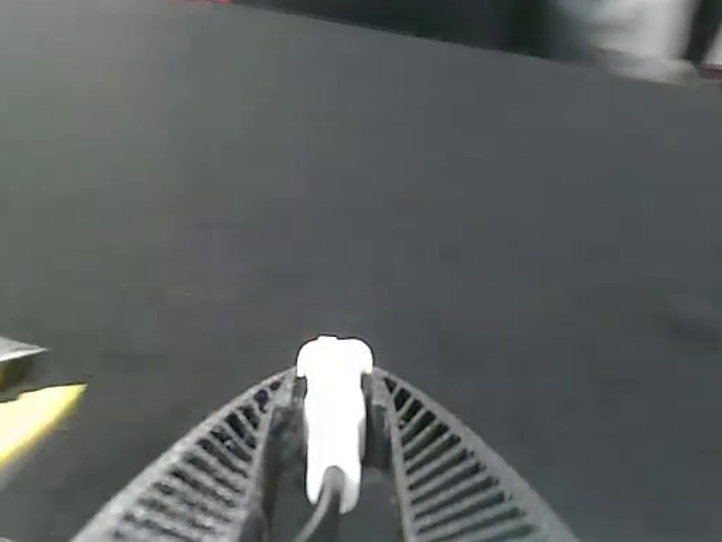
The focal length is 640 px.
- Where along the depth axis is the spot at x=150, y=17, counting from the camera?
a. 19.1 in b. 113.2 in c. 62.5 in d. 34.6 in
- a.
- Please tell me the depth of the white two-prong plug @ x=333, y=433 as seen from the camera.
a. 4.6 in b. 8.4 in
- a.
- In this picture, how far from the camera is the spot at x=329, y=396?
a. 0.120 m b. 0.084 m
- a.
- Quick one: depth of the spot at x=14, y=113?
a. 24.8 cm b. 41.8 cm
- b.
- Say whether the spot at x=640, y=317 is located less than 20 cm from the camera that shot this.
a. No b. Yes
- a.
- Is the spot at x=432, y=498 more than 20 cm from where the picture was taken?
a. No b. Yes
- a.
